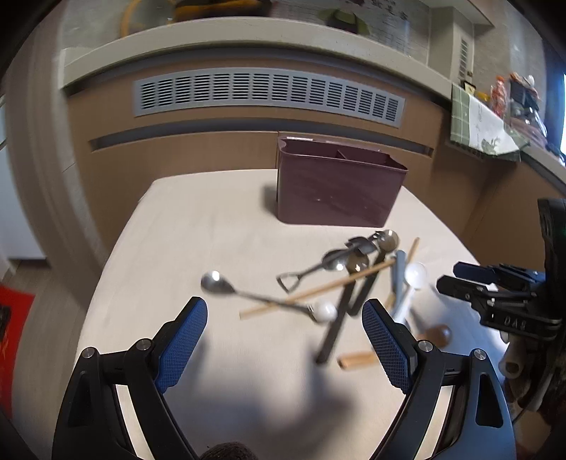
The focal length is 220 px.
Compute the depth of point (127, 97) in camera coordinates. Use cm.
28.1
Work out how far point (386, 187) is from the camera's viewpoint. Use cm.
27.9
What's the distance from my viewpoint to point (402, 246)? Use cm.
29.6
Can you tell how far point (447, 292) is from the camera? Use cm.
15.9
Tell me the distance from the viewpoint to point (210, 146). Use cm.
39.8
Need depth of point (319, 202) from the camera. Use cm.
29.1
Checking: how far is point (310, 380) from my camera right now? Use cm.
15.0
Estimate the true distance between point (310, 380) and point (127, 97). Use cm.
53.7
